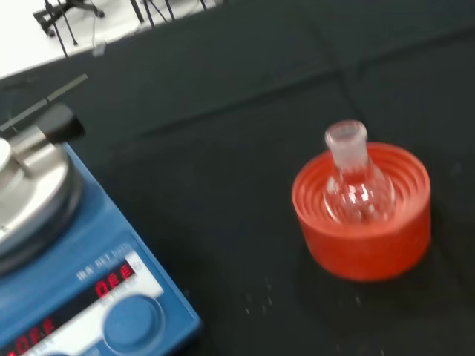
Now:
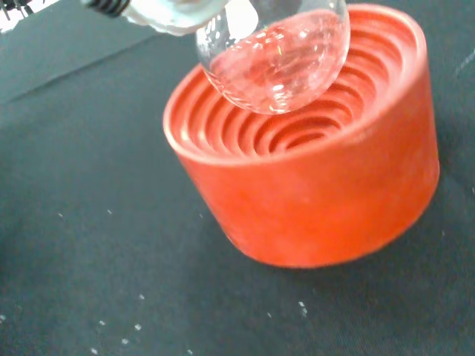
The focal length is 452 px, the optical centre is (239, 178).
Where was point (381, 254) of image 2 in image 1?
[397, 279]
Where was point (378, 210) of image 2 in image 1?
[399, 260]
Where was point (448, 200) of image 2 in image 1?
[432, 255]
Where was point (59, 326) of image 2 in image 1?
[223, 295]
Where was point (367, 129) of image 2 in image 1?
[400, 229]
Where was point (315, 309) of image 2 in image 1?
[363, 302]
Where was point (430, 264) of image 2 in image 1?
[420, 287]
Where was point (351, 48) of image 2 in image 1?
[392, 169]
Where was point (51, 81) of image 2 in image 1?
[165, 114]
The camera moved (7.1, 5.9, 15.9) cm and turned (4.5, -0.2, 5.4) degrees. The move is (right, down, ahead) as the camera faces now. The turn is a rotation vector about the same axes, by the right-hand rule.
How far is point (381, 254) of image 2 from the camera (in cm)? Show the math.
Same point in image 1: (397, 279)
Lens distortion: small
Corrected for the turn = (397, 279) rotated by (-4.5, 0.2, -5.4) degrees = (413, 301)
Parallax in y = 301 − 254 = 47 px
Pixels from centre = 301 − 178 = 123 px
Depth = (focal length × move down − pixels from centre × move ahead) ÷ parallax = (452 × 5.9 − 123 × 15.9) ÷ 47 = (2666.8 − 1955.7) ÷ 47 = 711.1 ÷ 47 = 15.1 cm
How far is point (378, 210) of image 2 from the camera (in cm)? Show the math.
Same point in image 1: (399, 260)
Lens distortion: small
Corrected for the turn = (399, 260) rotated by (-4.5, 0.2, -5.4) degrees = (412, 281)
Parallax in y = 281 − 210 = 71 px
Pixels from centre = 281 − 178 = 103 px
Depth = (focal length × move down − pixels from centre × move ahead) ÷ parallax = (452 × 5.9 − 103 × 15.9) ÷ 71 = (2666.8 − 1637.7) ÷ 71 = 1029.1 ÷ 71 = 14.5 cm
